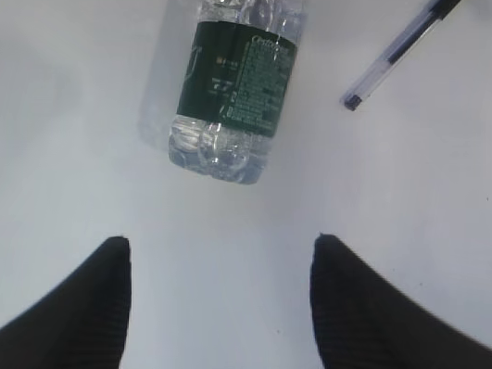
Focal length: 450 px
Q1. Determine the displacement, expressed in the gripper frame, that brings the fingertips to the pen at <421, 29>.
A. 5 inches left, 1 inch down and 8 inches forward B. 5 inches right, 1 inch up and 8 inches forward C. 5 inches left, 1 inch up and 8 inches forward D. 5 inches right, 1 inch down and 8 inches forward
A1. B. 5 inches right, 1 inch up and 8 inches forward

